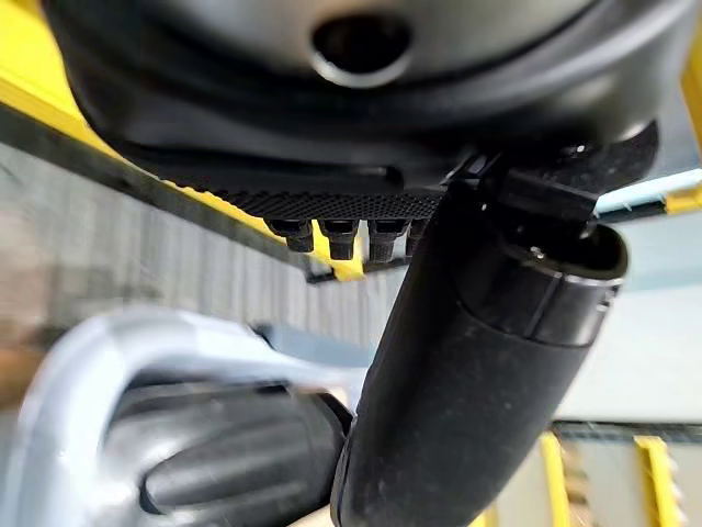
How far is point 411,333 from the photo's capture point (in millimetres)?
75

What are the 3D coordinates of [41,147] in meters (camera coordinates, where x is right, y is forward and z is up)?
(-0.508, 0.514, 0.207)

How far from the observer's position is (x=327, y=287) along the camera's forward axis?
1119mm

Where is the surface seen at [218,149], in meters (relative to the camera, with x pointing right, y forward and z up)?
(-0.028, 0.063, 0.025)

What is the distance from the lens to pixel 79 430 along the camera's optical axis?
174mm

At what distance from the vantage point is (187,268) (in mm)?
703

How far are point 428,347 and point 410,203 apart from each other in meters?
0.04

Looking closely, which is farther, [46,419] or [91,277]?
[91,277]

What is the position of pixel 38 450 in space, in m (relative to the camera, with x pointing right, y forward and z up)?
(-0.167, 0.167, -0.088)

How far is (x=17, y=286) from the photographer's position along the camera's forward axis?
462 mm

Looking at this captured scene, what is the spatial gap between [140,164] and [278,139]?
3.4cm

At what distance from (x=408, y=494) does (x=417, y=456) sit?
14mm

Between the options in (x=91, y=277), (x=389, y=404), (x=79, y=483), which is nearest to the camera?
(x=389, y=404)

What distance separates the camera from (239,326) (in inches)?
9.92

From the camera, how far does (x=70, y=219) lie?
1.755 feet

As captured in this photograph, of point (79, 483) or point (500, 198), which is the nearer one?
point (500, 198)

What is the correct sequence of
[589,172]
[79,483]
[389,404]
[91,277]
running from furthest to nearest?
[91,277]
[79,483]
[389,404]
[589,172]

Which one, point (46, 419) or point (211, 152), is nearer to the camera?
point (211, 152)

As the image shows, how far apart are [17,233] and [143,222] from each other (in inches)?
7.41

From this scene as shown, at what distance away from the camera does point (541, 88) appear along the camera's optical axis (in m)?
0.05

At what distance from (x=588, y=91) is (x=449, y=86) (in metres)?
0.02

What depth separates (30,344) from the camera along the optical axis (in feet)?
1.53

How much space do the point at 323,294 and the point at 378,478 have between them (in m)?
1.00
